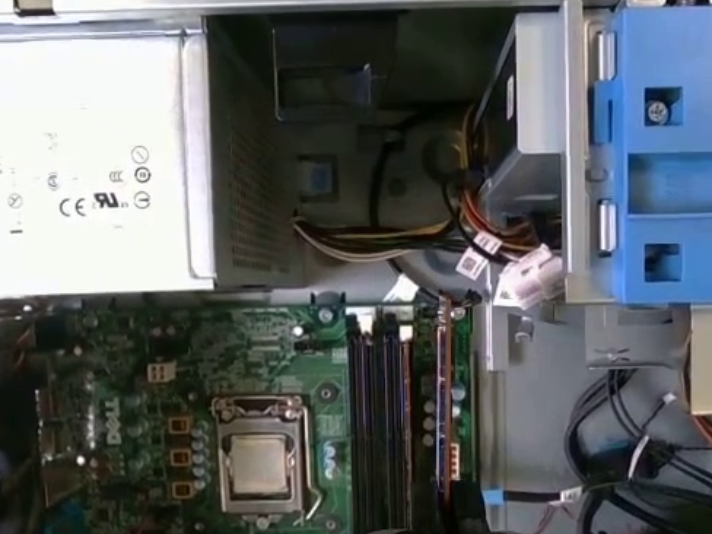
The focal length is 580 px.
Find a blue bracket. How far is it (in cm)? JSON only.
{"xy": [679, 111], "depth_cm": 16.0}
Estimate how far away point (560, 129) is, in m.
0.168
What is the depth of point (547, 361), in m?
0.334
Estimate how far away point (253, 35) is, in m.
0.190
